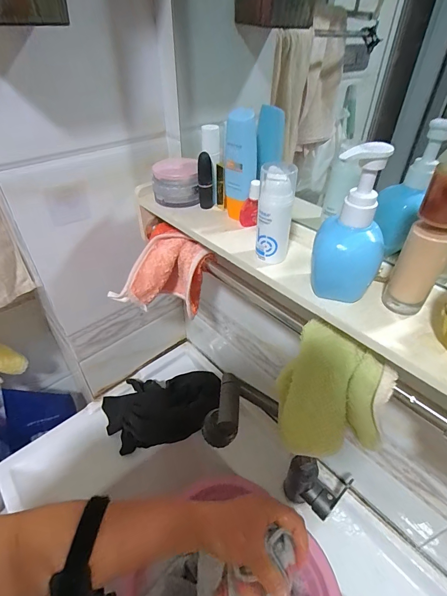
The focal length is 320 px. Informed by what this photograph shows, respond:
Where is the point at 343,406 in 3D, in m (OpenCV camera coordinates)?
(0.127, 0.116, 0.344)

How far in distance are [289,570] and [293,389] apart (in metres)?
0.184

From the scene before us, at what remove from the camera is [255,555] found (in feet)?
1.059

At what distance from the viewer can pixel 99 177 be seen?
507 millimetres

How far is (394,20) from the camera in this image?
1.271 meters

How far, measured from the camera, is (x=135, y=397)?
70.9 cm

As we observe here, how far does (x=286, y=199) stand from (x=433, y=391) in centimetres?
22.7

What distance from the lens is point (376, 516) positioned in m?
0.560

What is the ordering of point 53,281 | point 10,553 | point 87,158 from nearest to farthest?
point 10,553 → point 87,158 → point 53,281

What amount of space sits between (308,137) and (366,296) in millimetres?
914

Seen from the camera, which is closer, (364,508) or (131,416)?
(364,508)

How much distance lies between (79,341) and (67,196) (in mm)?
282

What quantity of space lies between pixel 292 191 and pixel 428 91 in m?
2.595

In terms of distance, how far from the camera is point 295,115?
0.892 meters

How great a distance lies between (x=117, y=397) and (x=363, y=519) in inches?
21.27

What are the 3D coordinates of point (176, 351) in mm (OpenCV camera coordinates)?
(-122, 139, 841)

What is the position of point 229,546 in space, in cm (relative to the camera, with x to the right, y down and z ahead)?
(0.6, 25.4, 33.0)

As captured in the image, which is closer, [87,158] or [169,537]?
[169,537]

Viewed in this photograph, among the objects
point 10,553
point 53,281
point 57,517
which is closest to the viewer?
point 10,553

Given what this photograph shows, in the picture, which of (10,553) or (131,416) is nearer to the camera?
(10,553)

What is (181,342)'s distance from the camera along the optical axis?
33.94 inches

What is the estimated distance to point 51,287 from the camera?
56.5 cm

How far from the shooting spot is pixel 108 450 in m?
0.692
